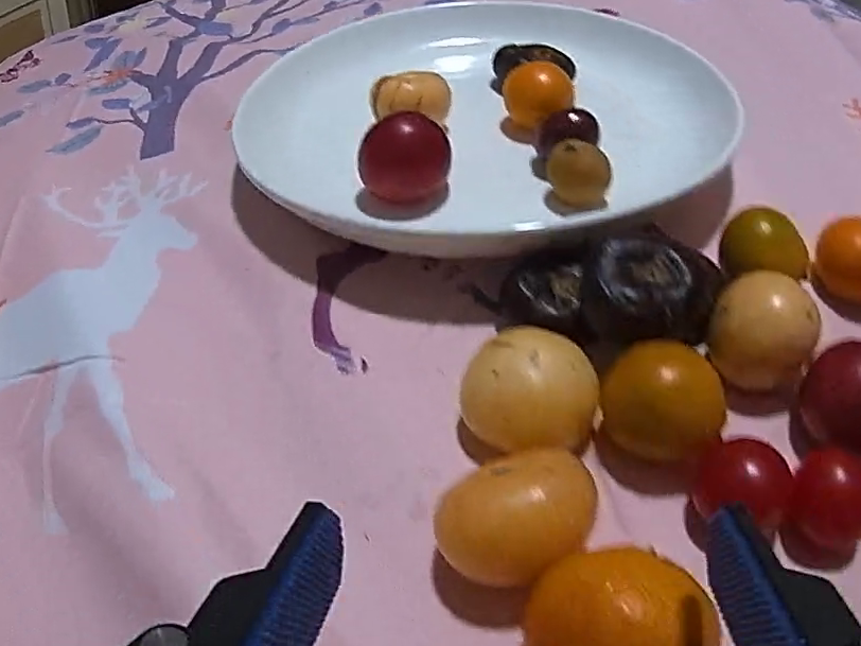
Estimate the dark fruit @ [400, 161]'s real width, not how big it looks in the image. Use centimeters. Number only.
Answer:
4.0
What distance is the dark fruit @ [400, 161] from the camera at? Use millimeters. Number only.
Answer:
262
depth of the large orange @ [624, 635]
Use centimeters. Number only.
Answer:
12.8
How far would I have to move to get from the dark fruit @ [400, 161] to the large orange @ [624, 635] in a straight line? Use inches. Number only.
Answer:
8.1
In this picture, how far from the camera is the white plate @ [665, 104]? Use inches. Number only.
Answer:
13.5
